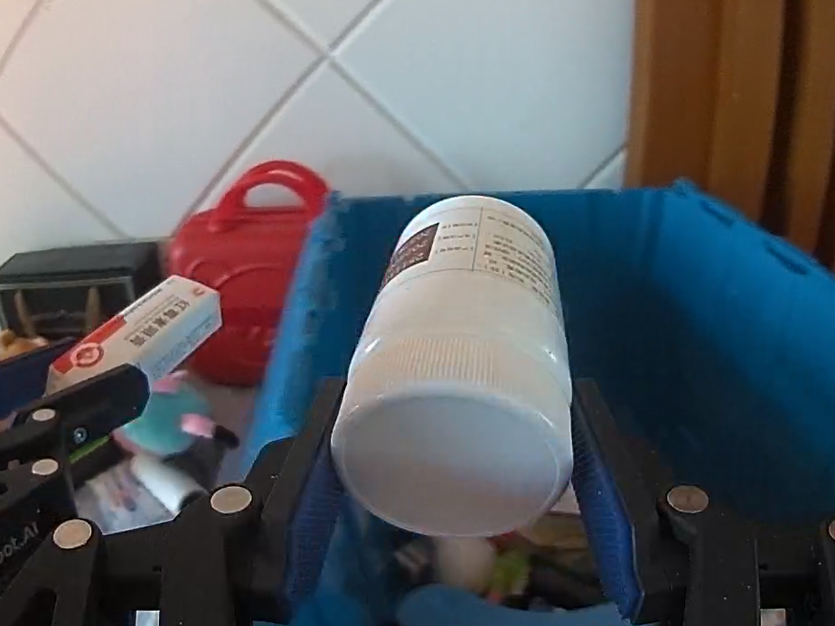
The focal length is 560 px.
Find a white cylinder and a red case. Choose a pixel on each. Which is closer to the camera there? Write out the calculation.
White cylinder: at (453, 429), depth: about 9.4 cm
Red case: at (242, 250), depth: about 62.4 cm
Compare the depths: 9.4 < 62.4
Answer: white cylinder
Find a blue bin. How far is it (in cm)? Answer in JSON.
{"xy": [779, 388], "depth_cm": 39.5}
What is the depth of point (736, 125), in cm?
68.8
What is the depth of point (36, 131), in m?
0.66
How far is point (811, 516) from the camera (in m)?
0.33
